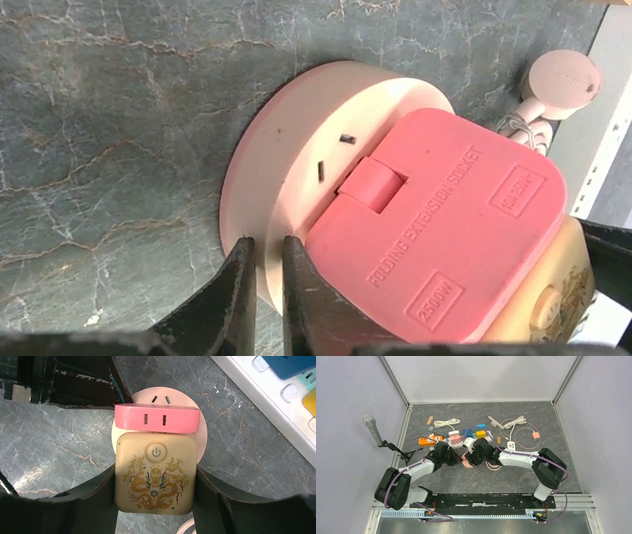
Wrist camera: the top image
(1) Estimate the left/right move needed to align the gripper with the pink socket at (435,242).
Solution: right 4.8 centimetres
